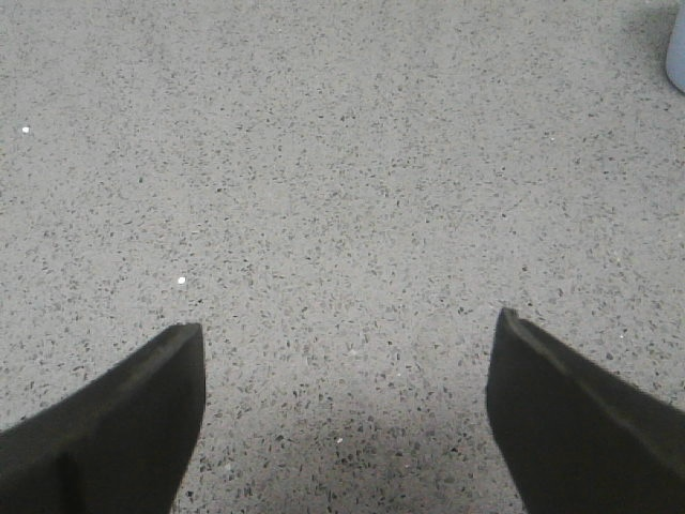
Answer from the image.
Guess how far the spot at (61, 473) is from the lens. [inches] ~2.4 in.
Of the two, the spot at (139, 359) and the spot at (191, 250), which is closest to the camera? The spot at (139, 359).
Which one is deeper in the image, the spot at (30, 72) or the spot at (422, 181)? The spot at (30, 72).
how about the spot at (395, 33), is it farther than 19 in from the camera No.
Q: distance between the spot at (422, 181) and the spot at (61, 473) in inches? ~10.2 in.
